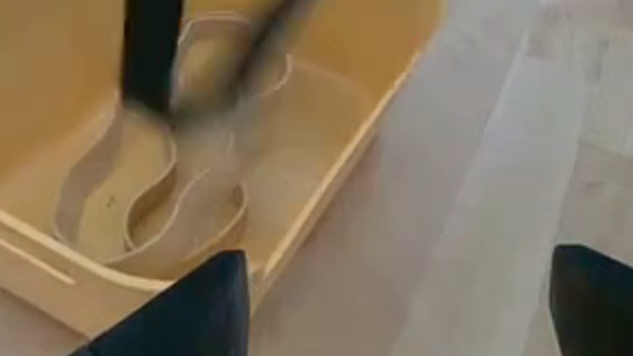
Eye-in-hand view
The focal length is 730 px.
Query: I'm trying to tell which is farther from the camera, point x=498, y=219 or point x=589, y=21. Reply in plain English.
Result: Looks like point x=589, y=21.
Query: Guess how far point x=284, y=289 is from the lens. Reply in plain English.
Result: Somewhere near 0.288 metres.
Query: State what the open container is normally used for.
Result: Holding or storing things
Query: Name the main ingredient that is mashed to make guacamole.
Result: Avocado
Query: The bin at pixel x=7, y=102 is how far from the camera? Reply in plain English.
Result: The bin at pixel x=7, y=102 sits about 0.290 metres away.
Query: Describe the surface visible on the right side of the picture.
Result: It is a pale, whitish-grey surface with faint lighter bands that look like wood planks.
Query: In terms of depth, which comes first from the camera: point x=219, y=262 or point x=197, y=156? Reply in plain English.
Result: Point x=219, y=262, by the look of it.
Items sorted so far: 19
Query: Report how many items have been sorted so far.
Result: 19 items have been sorted so far.
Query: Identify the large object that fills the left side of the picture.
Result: It is an open, tan box or bin with a curvy, pale strip inside it.
